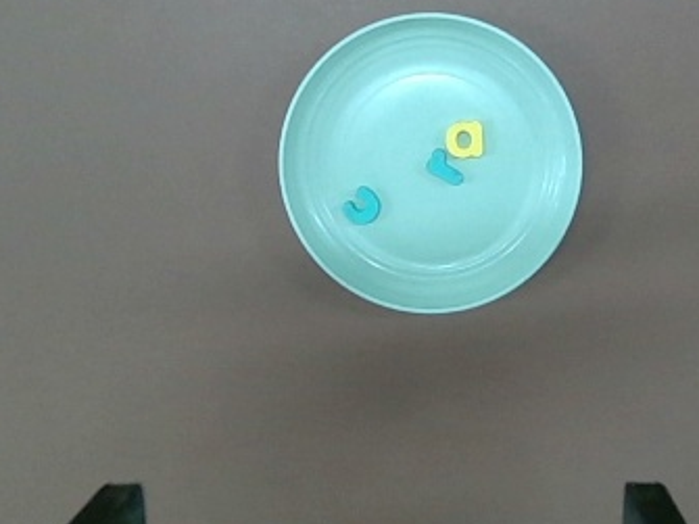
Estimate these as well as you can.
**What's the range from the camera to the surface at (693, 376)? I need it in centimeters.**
About 56.2 cm.

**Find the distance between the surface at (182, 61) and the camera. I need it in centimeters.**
Maybe 54.6 cm.

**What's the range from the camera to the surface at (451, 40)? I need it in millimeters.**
Depth: 507 mm.

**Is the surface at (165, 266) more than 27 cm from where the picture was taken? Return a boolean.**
true

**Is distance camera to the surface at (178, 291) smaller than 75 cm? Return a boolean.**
true

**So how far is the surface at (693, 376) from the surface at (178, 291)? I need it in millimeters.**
~369 mm

